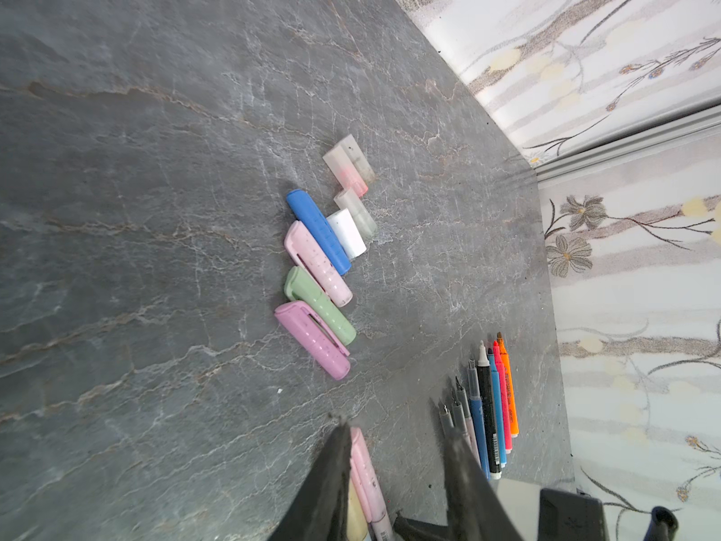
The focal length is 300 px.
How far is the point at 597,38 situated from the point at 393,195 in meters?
0.431

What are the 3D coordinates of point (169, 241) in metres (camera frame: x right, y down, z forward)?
(-0.084, -0.012, 0.146)

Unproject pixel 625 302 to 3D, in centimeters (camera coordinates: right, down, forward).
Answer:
(58.6, 6.7, 60.2)

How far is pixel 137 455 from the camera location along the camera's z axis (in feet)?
0.420

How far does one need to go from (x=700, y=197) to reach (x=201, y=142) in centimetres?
84.4

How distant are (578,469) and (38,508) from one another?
2.905 ft

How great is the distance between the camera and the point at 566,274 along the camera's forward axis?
2.262ft

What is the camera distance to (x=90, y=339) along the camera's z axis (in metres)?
0.124

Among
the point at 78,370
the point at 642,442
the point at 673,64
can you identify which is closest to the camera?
the point at 78,370

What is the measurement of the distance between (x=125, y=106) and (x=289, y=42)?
0.115 m

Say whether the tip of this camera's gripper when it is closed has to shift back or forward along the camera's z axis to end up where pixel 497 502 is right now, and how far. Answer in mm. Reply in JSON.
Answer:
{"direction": "back", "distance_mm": 32}

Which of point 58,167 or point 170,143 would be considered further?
point 170,143

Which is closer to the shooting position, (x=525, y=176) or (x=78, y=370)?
(x=78, y=370)

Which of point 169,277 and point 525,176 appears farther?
point 525,176

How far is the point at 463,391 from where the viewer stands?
291 millimetres

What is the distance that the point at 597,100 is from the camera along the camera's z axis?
0.521m

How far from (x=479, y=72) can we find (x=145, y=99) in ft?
1.567

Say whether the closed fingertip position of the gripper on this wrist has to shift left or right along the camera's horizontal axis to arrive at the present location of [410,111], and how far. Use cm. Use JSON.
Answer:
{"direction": "right", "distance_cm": 4.2}

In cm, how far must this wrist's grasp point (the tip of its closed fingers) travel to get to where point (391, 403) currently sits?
14.3

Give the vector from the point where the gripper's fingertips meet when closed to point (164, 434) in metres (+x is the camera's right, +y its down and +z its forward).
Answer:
(-0.090, 0.013, 0.040)

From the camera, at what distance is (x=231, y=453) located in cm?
15.1

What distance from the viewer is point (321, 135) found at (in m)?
0.218

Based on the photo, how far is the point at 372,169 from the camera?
253 mm

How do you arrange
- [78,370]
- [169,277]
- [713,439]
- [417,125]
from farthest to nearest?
[713,439], [417,125], [169,277], [78,370]

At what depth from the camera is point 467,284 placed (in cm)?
34.5

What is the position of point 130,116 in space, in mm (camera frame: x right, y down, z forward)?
(-97, -62, 142)

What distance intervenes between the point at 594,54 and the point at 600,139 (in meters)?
0.281
